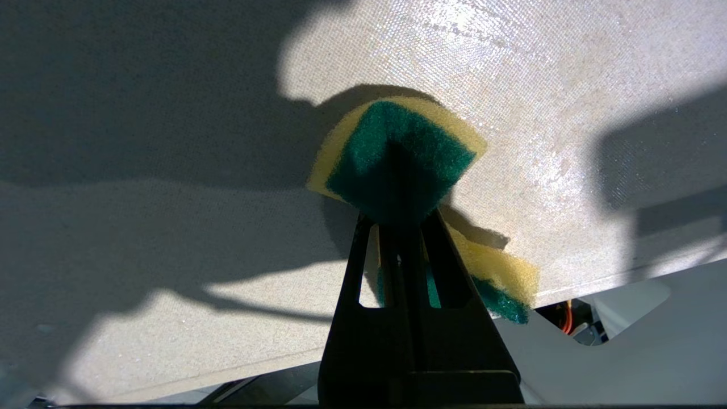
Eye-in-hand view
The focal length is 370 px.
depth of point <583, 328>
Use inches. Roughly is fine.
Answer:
15 in.
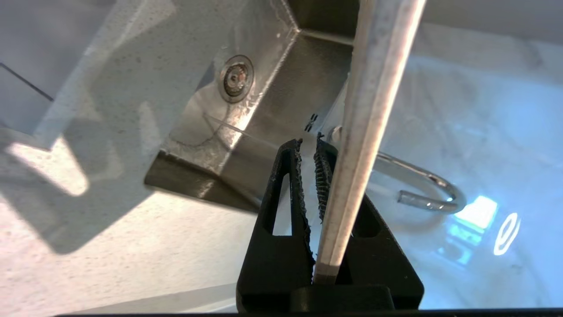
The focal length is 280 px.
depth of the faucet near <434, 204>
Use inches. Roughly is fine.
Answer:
18 in.
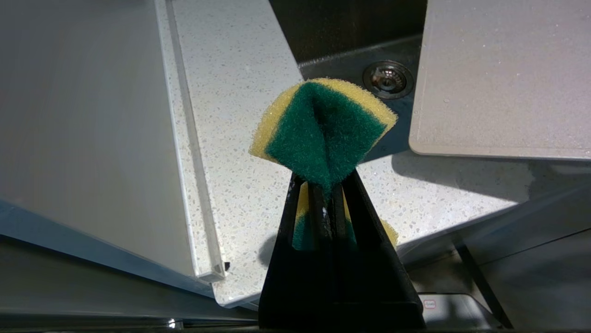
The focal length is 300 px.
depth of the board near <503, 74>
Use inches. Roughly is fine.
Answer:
11 in.
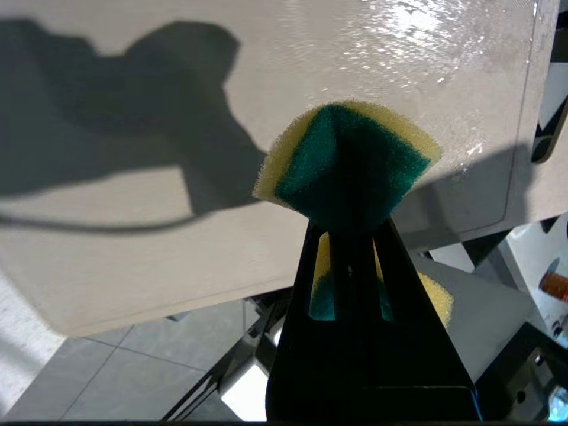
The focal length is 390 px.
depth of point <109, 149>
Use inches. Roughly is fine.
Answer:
8 in.
